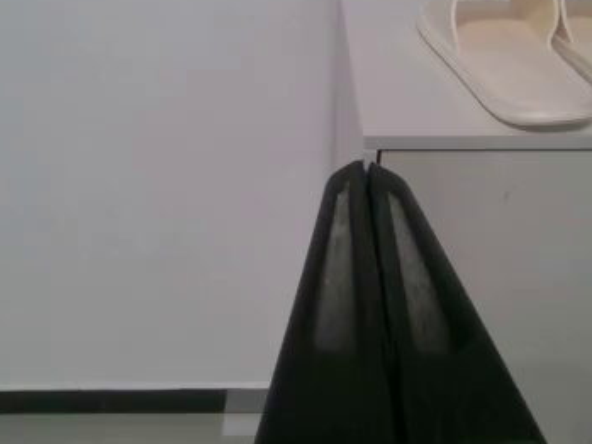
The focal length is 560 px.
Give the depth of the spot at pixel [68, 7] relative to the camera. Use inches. Roughly 19.3 inches.
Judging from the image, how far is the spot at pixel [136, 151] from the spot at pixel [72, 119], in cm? Somewhere around 6.9 centimeters.
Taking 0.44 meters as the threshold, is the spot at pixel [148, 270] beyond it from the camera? yes
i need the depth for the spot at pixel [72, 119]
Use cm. 55.8 centimeters, roughly.
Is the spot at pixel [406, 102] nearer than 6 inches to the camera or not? no
